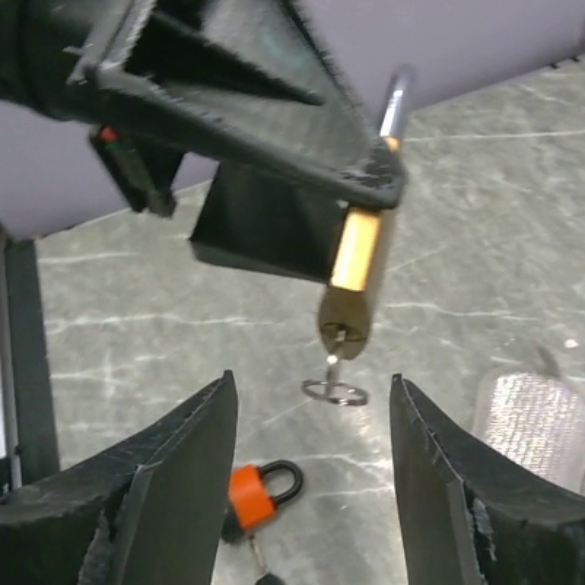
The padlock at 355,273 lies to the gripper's right.
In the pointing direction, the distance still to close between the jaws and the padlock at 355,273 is 1 inch.
